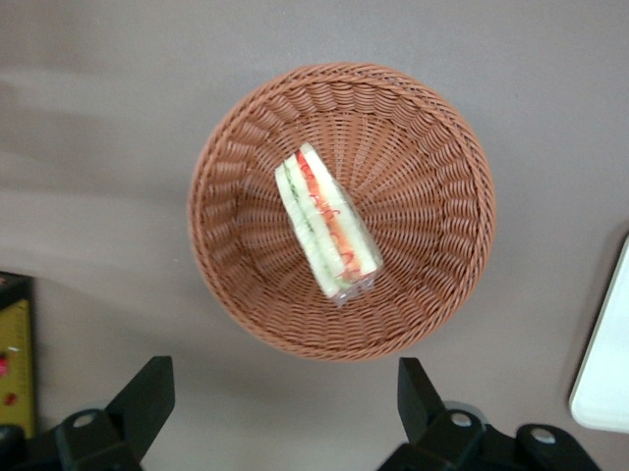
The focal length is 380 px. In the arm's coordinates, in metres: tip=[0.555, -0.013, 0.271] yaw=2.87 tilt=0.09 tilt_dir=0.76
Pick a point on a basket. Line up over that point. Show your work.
Basket: pixel (432, 147)
Spot straight below the gripper: (310, 257)
Error right in the image ≈ 0.115 m
Error up in the image ≈ 0.087 m
Image right, in the arm's axes = (cos(yaw), sin(yaw)) = (cos(2.87), sin(2.87)) = (-0.963, 0.268)
Image up, in the arm's axes = (-sin(yaw), cos(yaw)) = (-0.268, -0.963)
Move = error right × image right + error up × image up = 0.115 × (-0.963, 0.268) + 0.087 × (-0.268, -0.963) = (-0.134, -0.053) m
Target = tip + move = (0.555, -0.013) + (-0.134, -0.053) = (0.421, -0.066) m
Length of the move = √((-0.134)² + (-0.053)²) = 0.144 m
Lined up to begin with (within 0.02 m)? 0.144 ≥ 0.02, so no
